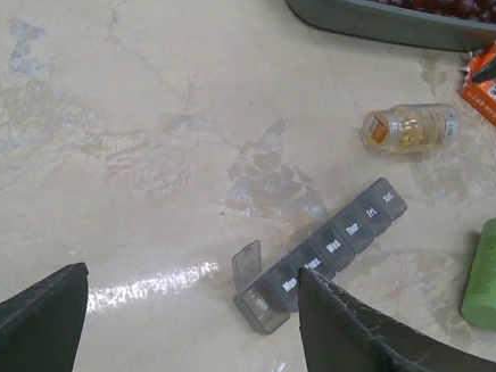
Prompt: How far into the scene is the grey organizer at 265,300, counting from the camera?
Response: I'd estimate 0.344 m.

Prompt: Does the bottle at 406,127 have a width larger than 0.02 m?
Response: Yes

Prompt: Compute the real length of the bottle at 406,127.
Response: Roughly 0.100 m.

